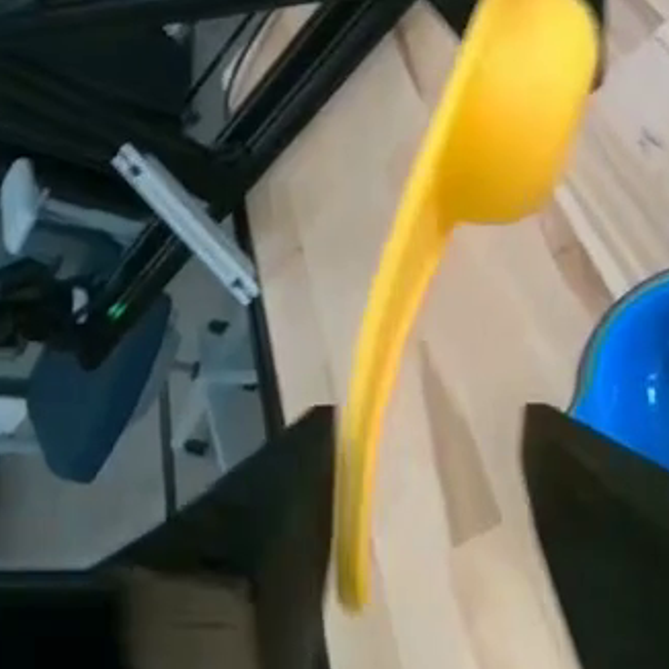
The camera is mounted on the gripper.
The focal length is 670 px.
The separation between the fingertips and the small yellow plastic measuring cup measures 2.1in.
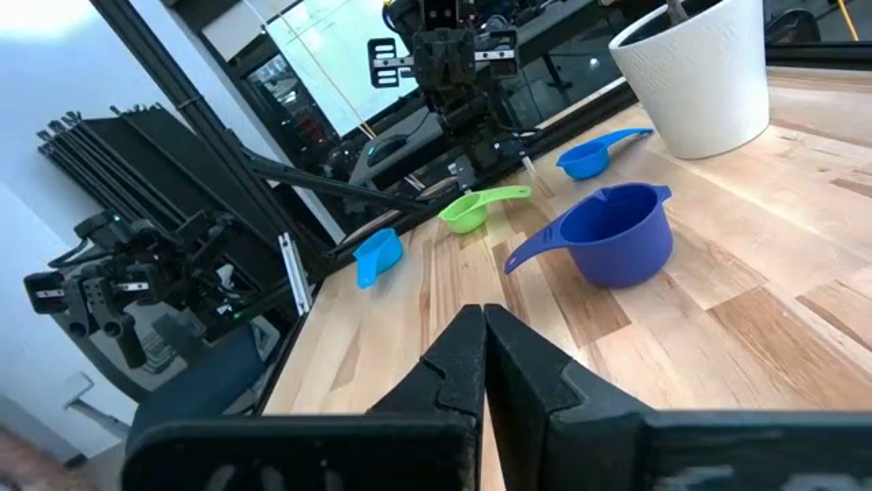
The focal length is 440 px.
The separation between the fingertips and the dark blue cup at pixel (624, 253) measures 10.3in.
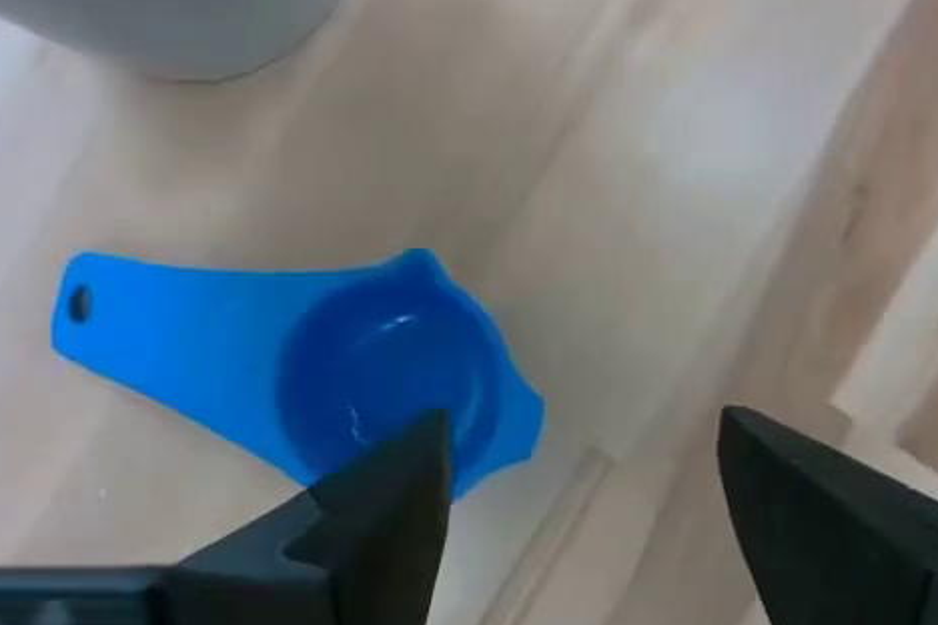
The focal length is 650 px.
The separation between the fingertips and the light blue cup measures 3.4in.
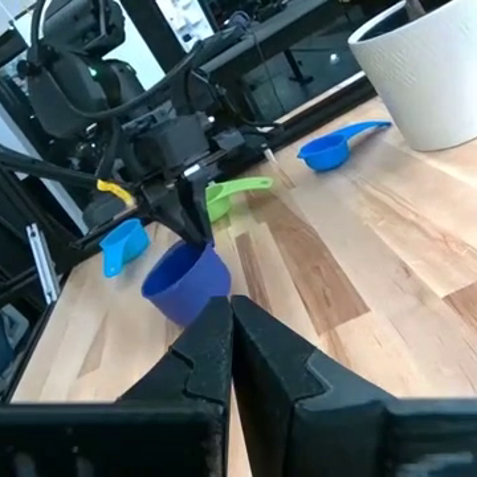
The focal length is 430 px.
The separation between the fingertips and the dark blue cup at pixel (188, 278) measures 11.5in.
